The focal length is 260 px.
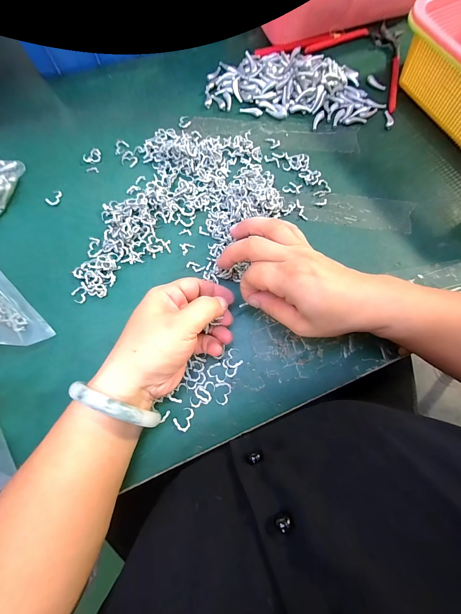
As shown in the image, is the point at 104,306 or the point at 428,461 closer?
the point at 428,461

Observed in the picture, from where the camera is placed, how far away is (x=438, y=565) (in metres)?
0.12

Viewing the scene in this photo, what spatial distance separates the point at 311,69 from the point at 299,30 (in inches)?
2.93

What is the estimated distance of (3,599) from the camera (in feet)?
0.49

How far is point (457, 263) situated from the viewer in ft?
0.94

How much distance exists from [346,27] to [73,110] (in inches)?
15.78

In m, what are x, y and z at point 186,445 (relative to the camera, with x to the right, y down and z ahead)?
(-0.039, 0.122, 0.230)

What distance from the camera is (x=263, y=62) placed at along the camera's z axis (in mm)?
350

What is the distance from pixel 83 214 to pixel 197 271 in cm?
15.1

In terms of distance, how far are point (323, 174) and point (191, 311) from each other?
248 millimetres

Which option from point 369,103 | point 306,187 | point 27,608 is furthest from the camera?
point 369,103

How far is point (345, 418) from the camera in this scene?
0.20 meters

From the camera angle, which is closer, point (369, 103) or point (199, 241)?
point (199, 241)

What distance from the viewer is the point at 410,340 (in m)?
0.21

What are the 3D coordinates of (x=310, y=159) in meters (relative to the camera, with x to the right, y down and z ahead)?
(0.099, -0.182, 0.321)

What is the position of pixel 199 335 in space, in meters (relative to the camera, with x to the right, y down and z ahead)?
(-0.028, 0.026, 0.238)

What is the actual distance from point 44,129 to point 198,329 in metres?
0.36

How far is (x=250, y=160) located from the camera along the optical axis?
319mm

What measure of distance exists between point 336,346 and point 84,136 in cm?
39.6

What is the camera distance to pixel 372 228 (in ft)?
0.97

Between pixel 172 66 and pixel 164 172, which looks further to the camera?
pixel 172 66

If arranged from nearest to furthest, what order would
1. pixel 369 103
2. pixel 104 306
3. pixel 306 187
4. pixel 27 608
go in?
pixel 27 608, pixel 104 306, pixel 306 187, pixel 369 103

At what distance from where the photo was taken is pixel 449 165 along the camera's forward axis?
0.32 meters
